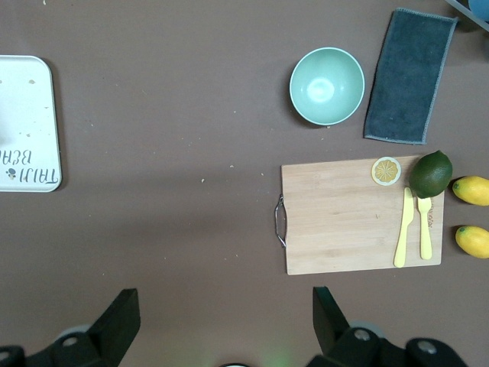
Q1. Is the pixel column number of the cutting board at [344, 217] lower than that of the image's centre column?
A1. no

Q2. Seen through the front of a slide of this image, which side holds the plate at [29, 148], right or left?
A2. left

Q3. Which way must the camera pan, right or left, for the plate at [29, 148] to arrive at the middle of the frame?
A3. left

